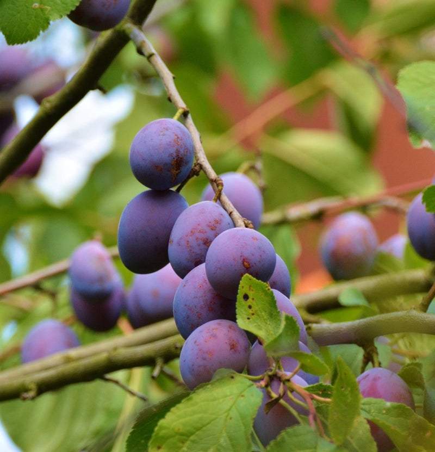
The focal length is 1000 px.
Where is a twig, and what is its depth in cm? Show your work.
Location: (187, 116)
Opposite edges: (130, 23), (241, 227)
Apparent span = √((241 − 130)² + (227 − 23)²) = 232 px
Actual span ≈ 13.2 cm
Distance = focal length × actual span / apparent span = 1000 × 13.2 / 232 = 56.9 cm
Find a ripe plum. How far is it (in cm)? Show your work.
Location: (196, 235)
Opposite edges: (173, 268), (216, 203)
Apparent span = √((216 − 173)² + (268 − 203)²) = 78 px
Actual span ≈ 4.2 cm
Distance = focal length × actual span / apparent span = 1000 × 4.2 / 78 = 53.8 cm
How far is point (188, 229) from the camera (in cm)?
54.3
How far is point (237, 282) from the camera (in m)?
0.512
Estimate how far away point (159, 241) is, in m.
0.581
